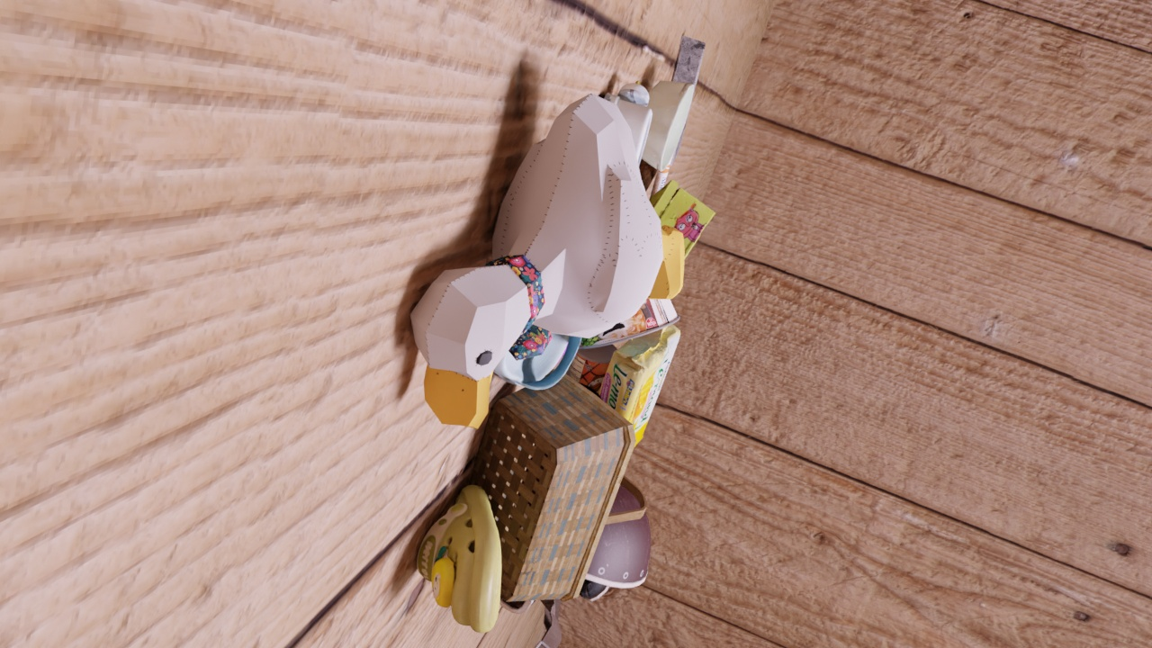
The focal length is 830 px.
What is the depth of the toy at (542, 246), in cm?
63.6
